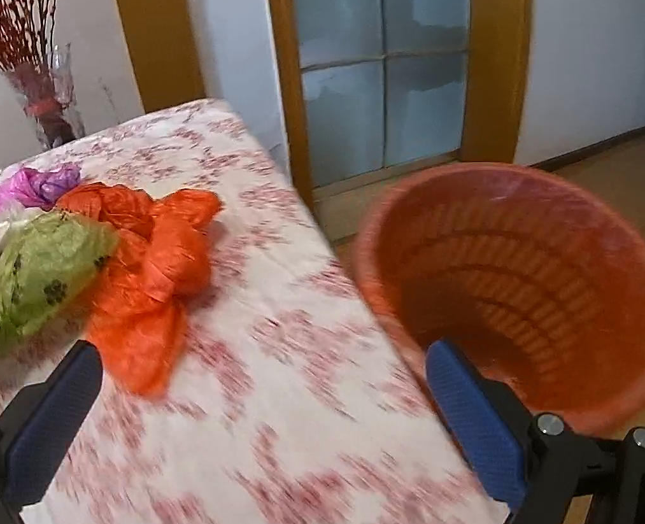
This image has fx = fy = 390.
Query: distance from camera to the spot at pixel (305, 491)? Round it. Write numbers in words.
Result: Sixteen centimetres.
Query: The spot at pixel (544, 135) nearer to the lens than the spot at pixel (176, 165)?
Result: Nope.
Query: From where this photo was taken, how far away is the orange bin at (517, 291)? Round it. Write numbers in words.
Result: Forty-three centimetres.
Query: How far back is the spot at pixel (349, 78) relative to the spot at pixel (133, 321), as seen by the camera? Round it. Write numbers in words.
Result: One hundred fourteen centimetres.
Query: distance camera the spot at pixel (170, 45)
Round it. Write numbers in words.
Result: Seventy-six centimetres.
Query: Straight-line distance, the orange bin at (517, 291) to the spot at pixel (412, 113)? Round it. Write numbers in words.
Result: One hundred thirty-two centimetres.
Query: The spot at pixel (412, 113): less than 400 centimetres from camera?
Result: Yep.
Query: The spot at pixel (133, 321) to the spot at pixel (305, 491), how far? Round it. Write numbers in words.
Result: Fourteen centimetres.
